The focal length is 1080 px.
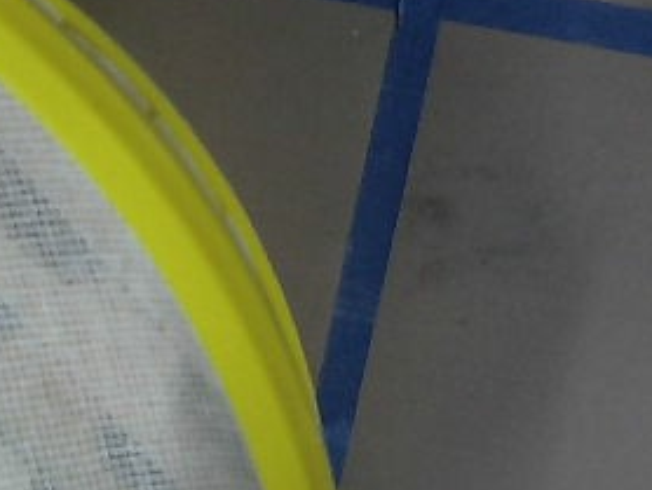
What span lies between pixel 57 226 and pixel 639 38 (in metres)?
0.154

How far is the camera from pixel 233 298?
115mm

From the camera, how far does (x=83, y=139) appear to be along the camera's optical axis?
0.355 ft

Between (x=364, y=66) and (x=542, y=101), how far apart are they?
0.135 ft

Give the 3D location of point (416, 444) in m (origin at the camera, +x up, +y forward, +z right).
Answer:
(-0.047, 0.260, 0.021)

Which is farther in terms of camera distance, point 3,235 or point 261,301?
point 3,235

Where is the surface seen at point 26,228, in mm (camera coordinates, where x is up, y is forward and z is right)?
(2, 142, -40)

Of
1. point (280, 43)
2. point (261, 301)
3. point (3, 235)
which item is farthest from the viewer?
point (280, 43)

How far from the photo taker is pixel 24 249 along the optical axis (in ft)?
0.470

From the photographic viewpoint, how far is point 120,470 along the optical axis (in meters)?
0.150

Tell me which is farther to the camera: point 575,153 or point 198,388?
point 575,153

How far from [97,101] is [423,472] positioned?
176 mm

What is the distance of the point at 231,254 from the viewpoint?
0.117 metres

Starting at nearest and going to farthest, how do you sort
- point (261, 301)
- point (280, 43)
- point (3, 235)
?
point (261, 301) < point (3, 235) < point (280, 43)

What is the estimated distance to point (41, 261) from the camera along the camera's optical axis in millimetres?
143

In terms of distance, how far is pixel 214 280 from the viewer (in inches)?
4.46

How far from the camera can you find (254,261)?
0.426 ft

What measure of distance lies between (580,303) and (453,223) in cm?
3.6

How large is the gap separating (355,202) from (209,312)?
13.3cm

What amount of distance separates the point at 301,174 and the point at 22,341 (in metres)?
0.105

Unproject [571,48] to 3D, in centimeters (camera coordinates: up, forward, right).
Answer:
(4.4, 24.4, 5.4)

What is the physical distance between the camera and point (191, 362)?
0.143 meters
